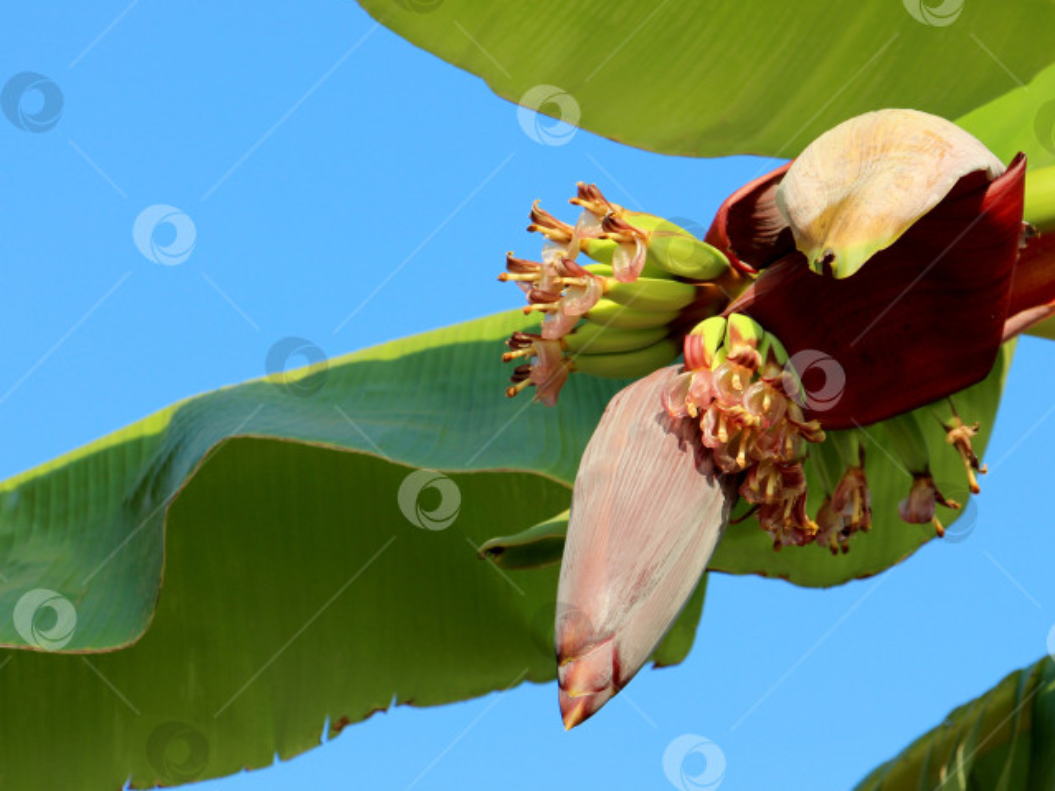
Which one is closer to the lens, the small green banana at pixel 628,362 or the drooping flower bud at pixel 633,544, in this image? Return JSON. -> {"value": "drooping flower bud"}
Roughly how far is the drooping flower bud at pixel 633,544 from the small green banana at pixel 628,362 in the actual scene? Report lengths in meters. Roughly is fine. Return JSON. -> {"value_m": 0.2}
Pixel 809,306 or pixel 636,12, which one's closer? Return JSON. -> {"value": "pixel 809,306"}
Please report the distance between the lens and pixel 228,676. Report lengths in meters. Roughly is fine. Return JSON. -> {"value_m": 1.6}
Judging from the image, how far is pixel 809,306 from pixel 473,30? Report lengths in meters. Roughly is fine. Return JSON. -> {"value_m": 0.5}
